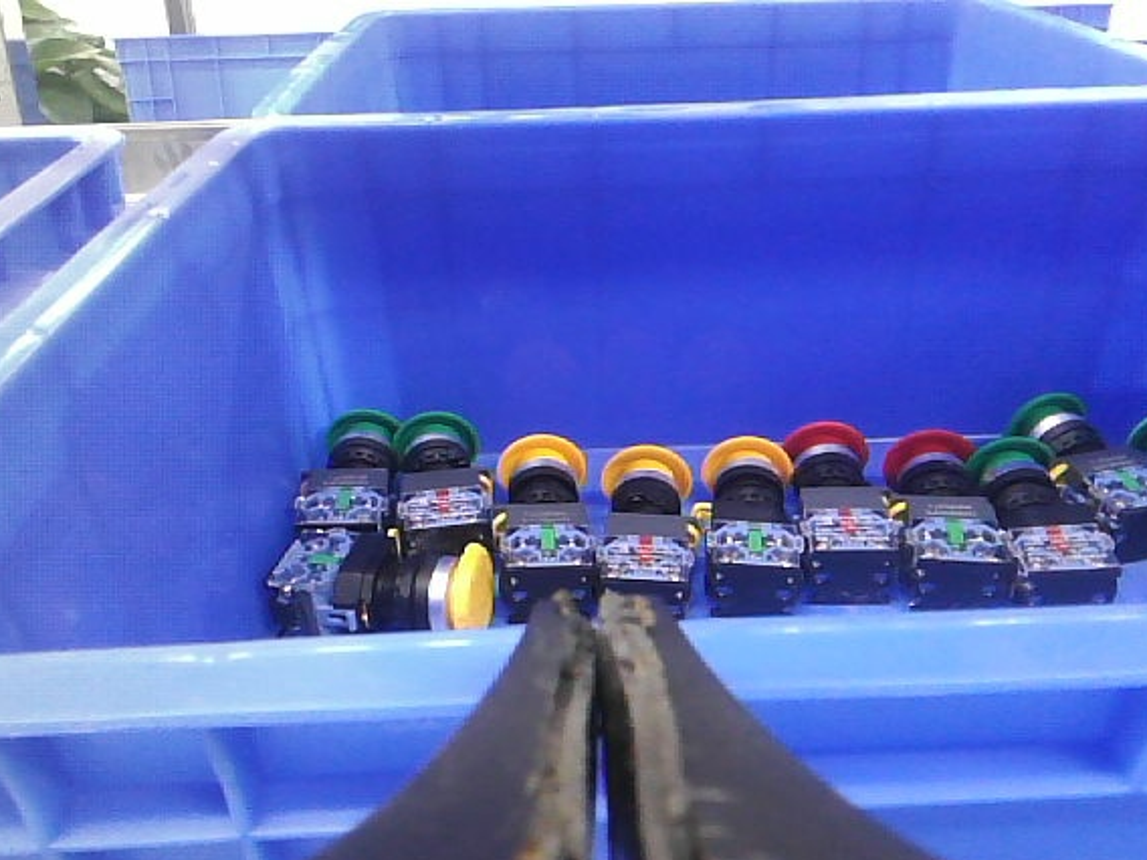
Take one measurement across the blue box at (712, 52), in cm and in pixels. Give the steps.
Real span: about 42.9 cm
Edge pixels: (300, 65), (1109, 40)
Span in pixels = sqrt((1109 - 300)^2 + (65 - 40)^2) = 809 px
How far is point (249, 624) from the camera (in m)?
0.35
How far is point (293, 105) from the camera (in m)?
0.46
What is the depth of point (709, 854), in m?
0.06
